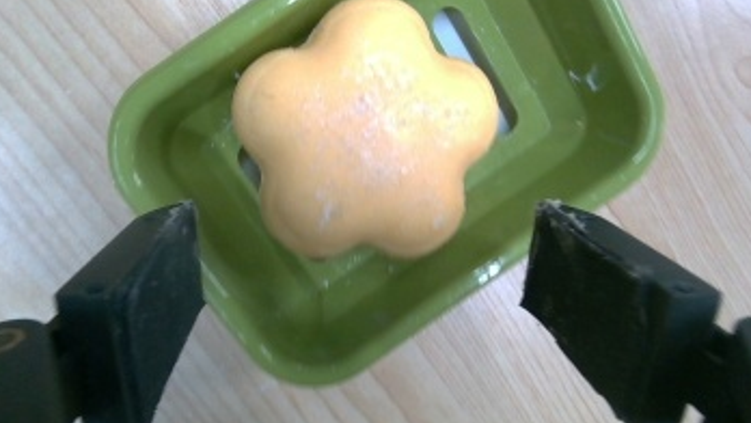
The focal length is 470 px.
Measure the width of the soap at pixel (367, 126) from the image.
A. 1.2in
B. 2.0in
B

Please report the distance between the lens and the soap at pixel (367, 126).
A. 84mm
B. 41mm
A

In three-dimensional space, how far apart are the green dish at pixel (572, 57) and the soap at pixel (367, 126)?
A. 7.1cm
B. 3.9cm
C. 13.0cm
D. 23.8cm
A

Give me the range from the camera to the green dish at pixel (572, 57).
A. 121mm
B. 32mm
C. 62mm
A

